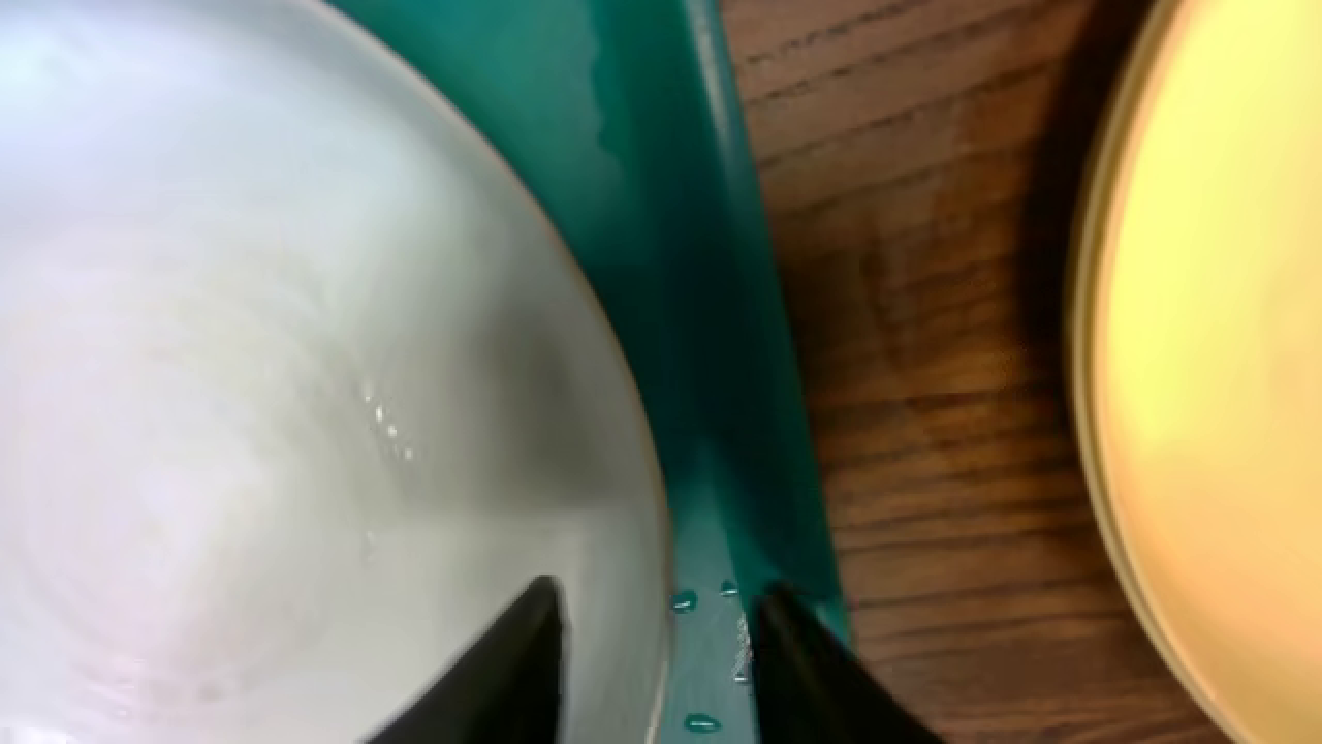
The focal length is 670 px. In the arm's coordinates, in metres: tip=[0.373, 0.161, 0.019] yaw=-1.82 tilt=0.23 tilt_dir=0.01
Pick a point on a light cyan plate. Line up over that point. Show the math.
Light cyan plate: at (269, 354)
Where the gripper would land: (660, 560)
Gap right in the picture ≈ -0.065 m
Gap up in the picture ≈ 0.033 m
Picture right, in the arm's axes = (cos(yaw), sin(yaw)) = (cos(-1.82), sin(-1.82)) = (-0.247, -0.969)
Picture up, in the arm's axes = (-sin(yaw), cos(yaw)) = (0.969, -0.247)
Move = gap right × picture right + gap up × picture up = -0.065 × (-0.247, -0.969) + 0.033 × (0.969, -0.247) = (0.048, 0.055) m
Target = tip + move = (0.373, 0.161) + (0.048, 0.055) = (0.421, 0.216) m
Length of the move = √(0.048² + 0.055²) = 0.073 m
Lined up already (within 0.02 m)? 0.073 ≥ 0.02, so no
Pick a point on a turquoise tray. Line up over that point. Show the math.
Turquoise tray: at (703, 311)
Where the gripper would land: (660, 560)
Gap right in the picture ≈ 0.006 m
Gap up in the picture ≈ 0.041 m
Picture right, in the arm's axes = (cos(yaw), sin(yaw)) = (cos(-1.82), sin(-1.82)) = (-0.247, -0.969)
Picture up, in the arm's axes = (-sin(yaw), cos(yaw)) = (0.969, -0.247)
Move = gap right × picture right + gap up × picture up = 0.006 × (-0.247, -0.969) + 0.041 × (0.969, -0.247) = (0.038, -0.016) m
Target = tip + move = (0.373, 0.161) + (0.038, -0.016) = (0.411, 0.145) m
Length of the move = √(0.038² + (-0.016)²) = 0.041 m
Lined up already (within 0.02 m)? 0.041 ≥ 0.02, so no
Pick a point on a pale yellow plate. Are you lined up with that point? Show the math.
Pale yellow plate: at (1240, 373)
Where the gripper would land: (660, 560)
Gap right in the picture ≈ 0.087 m
Gap up in the picture ≈ 0.032 m
Picture right, in the arm's axes = (cos(yaw), sin(yaw)) = (cos(-1.82), sin(-1.82)) = (-0.247, -0.969)
Picture up, in the arm's axes = (-sin(yaw), cos(yaw)) = (0.969, -0.247)
Move = gap right × picture right + gap up × picture up = 0.087 × (-0.247, -0.969) + 0.032 × (0.969, -0.247) = (0.010, -0.092) m
Target = tip + move = (0.373, 0.161) + (0.010, -0.092) = (0.383, 0.069) m
Length of the move = √(0.010² + (-0.092)²) = 0.093 m
Lined up (within 0.02 m)? 0.093 ≥ 0.02, so no
